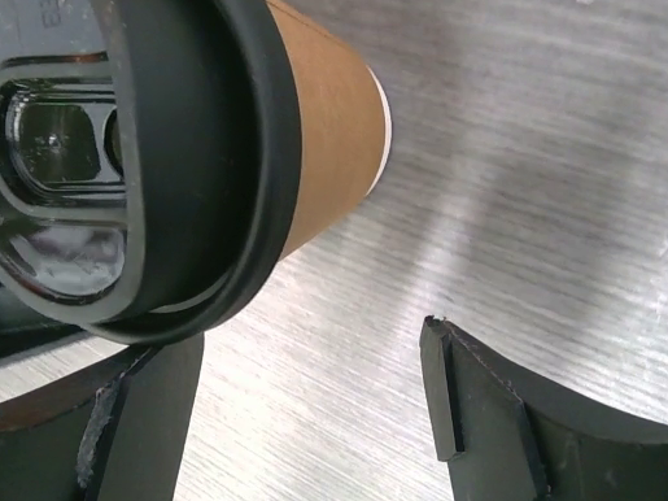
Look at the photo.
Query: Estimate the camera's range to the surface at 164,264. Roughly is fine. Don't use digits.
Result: eight centimetres
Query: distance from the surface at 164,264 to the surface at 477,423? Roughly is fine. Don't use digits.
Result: seven centimetres
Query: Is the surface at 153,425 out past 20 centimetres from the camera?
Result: nope
